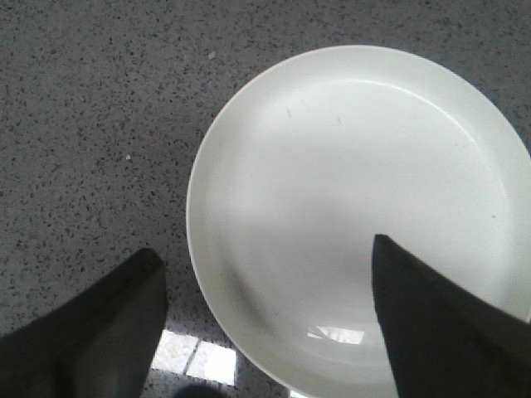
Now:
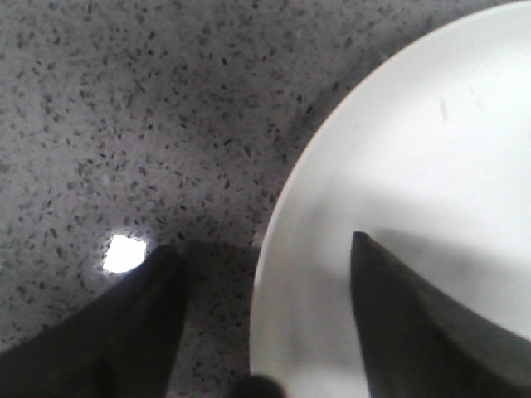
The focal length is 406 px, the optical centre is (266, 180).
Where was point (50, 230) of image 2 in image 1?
[82, 196]
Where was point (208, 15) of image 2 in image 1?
[161, 80]
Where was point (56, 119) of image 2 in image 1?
[85, 139]
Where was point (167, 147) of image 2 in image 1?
[143, 147]
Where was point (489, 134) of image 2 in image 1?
[315, 122]
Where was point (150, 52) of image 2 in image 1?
[132, 101]
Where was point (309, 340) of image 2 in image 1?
[228, 243]
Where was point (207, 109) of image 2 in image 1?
[163, 125]
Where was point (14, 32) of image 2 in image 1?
[63, 99]
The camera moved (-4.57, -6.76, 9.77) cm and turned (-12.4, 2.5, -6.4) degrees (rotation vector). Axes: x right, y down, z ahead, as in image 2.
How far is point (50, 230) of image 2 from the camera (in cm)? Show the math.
In image 1: (82, 196)
Lens distortion: small
With the camera's turn undone = (82, 196) rotated by (12.4, -2.5, 6.4) degrees = (60, 84)
Shift in y = 84 - 230 = -146 px
Pixels from centre = 84 - 180 = -96 px
Depth = (focal length * move down - pixels from centre * move ahead) / shift = (406 * (-6.76) - (-96) * 9.77) / (-146) = (-2744.56 - (-937.92)) / (-146) = -1806.64 / (-146) = 12.4 cm
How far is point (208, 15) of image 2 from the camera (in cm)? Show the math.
In image 1: (161, 80)
Lens distortion: small
With the camera's turn undone = (161, 80) rotated by (12.4, -2.5, 6.4) degrees = (150, -36)
Shift in x = 150 - 208 = -58 px
Pixels from centre = 150 - 266 = -116 px
Depth = (focal length * move right - pixels from centre * move ahead) / shift = (406 * (-4.57) - (-116) * 9.77) / (-58) = (-1855.42 - (-1133.32)) / (-58) = -722.1 / (-58) = 12.5 cm
